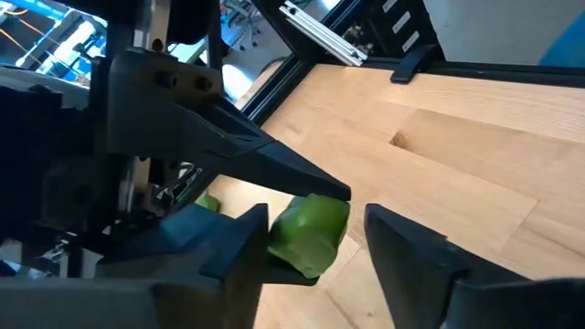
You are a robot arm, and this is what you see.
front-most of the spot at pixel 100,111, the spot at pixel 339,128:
spot at pixel 100,111
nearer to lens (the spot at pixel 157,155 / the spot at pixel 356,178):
spot at pixel 157,155
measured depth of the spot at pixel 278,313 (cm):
25
